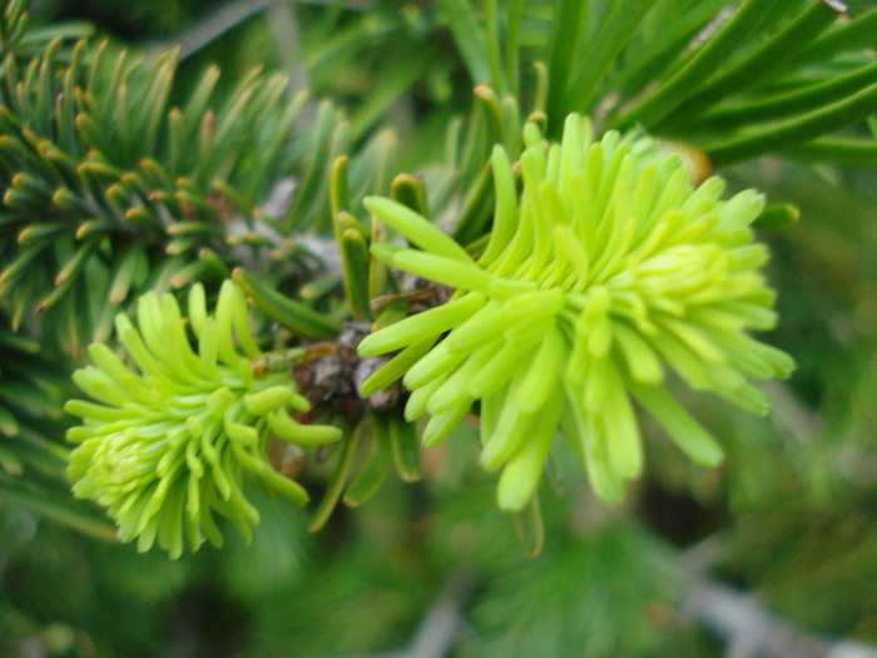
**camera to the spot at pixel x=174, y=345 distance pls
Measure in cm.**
around 8.0 cm

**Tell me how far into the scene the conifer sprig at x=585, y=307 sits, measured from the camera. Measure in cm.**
around 6.7 cm

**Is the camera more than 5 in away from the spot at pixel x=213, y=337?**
no

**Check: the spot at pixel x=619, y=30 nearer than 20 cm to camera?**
yes

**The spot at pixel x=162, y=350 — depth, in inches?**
around 3.2 in

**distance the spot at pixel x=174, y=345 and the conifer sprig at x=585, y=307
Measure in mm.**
around 47 mm

